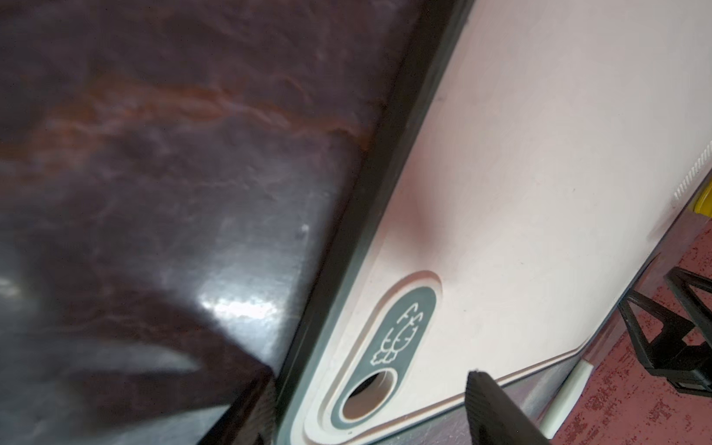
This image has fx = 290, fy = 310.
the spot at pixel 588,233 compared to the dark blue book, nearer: dark blue book not found
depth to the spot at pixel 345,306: 0.090 meters
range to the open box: not in the image
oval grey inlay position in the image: 384,352
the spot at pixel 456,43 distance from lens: 0.067 meters
